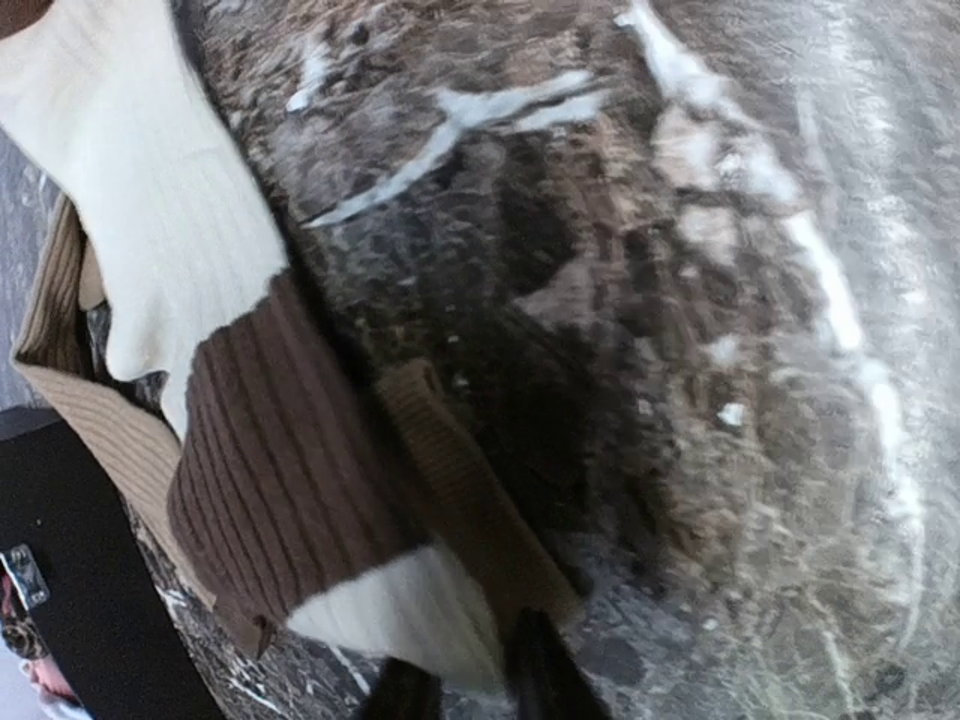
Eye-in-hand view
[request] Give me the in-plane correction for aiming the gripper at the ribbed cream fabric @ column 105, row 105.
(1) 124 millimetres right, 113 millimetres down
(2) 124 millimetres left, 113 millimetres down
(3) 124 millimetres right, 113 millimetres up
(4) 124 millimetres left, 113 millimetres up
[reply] 4
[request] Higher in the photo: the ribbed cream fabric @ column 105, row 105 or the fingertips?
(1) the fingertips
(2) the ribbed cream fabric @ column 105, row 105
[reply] 2
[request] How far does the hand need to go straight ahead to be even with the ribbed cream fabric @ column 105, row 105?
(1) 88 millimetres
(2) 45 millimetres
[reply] 1
